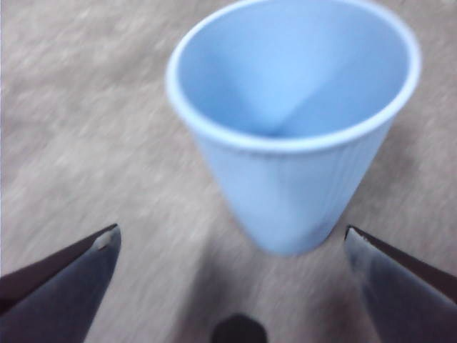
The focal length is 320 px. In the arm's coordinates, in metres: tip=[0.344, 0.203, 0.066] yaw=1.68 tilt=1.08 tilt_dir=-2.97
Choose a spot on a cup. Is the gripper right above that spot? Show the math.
Cup: at (293, 121)
Spot straight below the gripper: (233, 232)
Error right in the picture ≈ 0.032 m
Error up in the picture ≈ 0.066 m
Picture right, in the arm's axes = (cos(yaw), sin(yaw)) = (cos(1.68), sin(1.68)) = (-0.109, 0.994)
Picture up, in the arm's axes = (-sin(yaw), cos(yaw)) = (-0.994, -0.109)
Move = error right × picture right + error up × picture up = 0.032 × (-0.109, 0.994) + 0.066 × (-0.994, -0.109) = (-0.069, 0.025) m
Goal = tip + move = (0.344, 0.203) + (-0.069, 0.025) = (0.275, 0.228) m
Distance to move = √((-0.069)² + 0.025²) = 0.073 m
Lined up (within 0.02 m)? 0.073 ≥ 0.02, so no
